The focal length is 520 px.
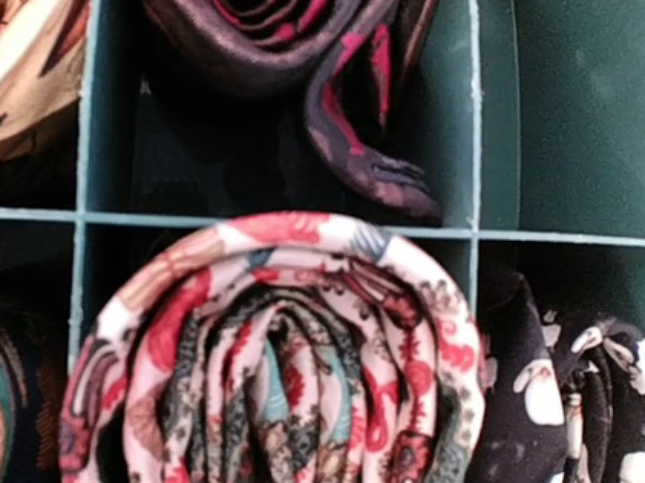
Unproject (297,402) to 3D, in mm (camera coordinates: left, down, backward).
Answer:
(3, 24, -74)

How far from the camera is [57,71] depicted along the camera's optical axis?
6.6 cm

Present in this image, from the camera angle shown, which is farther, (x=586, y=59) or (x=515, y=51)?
(x=515, y=51)

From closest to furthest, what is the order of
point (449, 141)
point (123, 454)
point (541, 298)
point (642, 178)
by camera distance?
point (123, 454) → point (449, 141) → point (642, 178) → point (541, 298)

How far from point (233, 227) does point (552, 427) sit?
61 mm

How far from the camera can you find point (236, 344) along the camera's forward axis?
0.234 ft

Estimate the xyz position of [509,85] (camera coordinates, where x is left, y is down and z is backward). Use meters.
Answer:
(-0.062, -0.051, -0.159)

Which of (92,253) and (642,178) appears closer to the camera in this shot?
(92,253)

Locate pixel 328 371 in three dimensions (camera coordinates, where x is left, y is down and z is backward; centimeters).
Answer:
(-0.1, 1.9, -7.5)

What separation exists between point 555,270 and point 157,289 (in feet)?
0.388

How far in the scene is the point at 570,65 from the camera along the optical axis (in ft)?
0.444

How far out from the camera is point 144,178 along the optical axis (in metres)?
0.131

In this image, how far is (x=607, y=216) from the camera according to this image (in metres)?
0.122

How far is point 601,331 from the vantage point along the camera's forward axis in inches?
3.58

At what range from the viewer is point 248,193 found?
13.9cm

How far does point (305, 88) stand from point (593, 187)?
0.094 m

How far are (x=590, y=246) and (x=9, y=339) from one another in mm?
132

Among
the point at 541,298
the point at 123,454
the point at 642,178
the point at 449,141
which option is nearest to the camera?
the point at 123,454

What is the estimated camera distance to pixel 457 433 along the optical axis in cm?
6.9

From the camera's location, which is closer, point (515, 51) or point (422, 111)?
point (422, 111)

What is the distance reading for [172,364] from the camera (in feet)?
0.214

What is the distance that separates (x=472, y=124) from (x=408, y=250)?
0.095 ft
